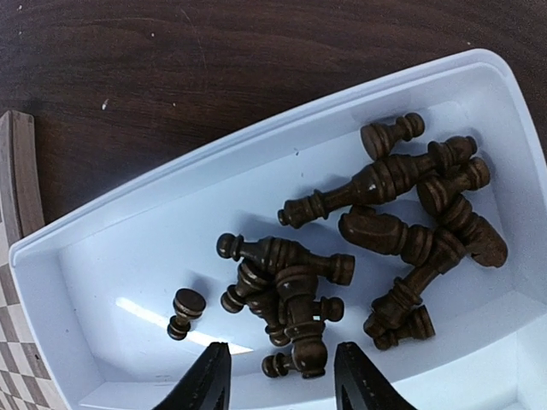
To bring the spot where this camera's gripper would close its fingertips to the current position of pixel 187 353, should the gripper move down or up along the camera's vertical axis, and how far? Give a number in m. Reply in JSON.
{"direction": "down", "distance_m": 0.028}

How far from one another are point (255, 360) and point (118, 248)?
0.097 m

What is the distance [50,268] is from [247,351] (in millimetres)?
139

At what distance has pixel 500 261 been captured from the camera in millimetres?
97

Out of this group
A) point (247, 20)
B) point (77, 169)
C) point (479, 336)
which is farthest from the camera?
point (77, 169)

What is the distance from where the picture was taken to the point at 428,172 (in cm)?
10.6

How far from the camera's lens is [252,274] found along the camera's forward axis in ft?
0.382

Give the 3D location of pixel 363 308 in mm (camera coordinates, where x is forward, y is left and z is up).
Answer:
(121, -39, -48)

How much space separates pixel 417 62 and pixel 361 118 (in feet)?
0.176

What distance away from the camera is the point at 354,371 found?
0.074m

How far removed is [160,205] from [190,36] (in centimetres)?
9.7

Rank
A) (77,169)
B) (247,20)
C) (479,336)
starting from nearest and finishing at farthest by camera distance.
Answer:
(479,336) → (247,20) → (77,169)

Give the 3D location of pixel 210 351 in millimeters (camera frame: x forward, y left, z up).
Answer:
(84, 22, -48)

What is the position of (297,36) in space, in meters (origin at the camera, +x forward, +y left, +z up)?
(0.131, -0.010, 0.084)

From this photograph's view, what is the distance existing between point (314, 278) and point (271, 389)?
5.8 centimetres

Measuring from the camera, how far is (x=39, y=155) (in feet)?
0.546

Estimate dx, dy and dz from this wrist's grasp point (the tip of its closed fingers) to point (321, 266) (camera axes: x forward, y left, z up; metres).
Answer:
(0.022, -0.016, 0.029)

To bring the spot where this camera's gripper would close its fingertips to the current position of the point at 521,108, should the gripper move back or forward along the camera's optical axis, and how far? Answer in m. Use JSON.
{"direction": "back", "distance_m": 0.018}

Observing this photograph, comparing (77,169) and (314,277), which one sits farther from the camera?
(77,169)

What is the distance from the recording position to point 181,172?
10.0 centimetres

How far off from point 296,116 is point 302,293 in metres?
0.066

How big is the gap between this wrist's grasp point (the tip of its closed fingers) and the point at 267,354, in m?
0.043

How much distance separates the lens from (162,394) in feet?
0.425

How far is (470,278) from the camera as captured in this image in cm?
11.1

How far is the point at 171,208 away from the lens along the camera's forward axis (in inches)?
5.46

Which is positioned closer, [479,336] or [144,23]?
[479,336]

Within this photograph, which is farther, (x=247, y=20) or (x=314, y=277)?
(x=247, y=20)
